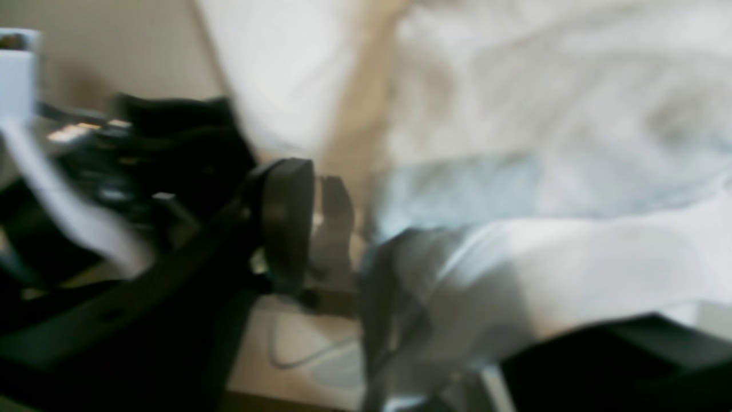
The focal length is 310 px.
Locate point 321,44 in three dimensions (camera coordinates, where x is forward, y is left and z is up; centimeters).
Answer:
(18.9, 2.8, 9.8)

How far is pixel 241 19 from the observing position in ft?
0.64

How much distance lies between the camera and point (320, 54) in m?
0.19

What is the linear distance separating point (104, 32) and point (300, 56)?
0.15 m

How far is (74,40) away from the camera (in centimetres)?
23.0

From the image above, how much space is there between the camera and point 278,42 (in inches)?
7.59

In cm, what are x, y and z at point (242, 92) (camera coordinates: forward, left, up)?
(20.2, 8.0, 7.4)

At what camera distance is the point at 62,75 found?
0.24m

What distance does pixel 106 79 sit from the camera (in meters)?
0.23

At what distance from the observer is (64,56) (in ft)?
0.77

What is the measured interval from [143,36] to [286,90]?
0.12 m

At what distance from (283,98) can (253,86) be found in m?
0.02

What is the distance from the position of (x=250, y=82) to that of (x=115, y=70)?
0.12m

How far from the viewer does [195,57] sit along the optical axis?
0.21 m

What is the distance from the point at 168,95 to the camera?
22.0 centimetres

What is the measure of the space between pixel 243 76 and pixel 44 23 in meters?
0.18

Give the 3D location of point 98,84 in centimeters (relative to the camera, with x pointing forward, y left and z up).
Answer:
(23.2, 20.1, 9.1)
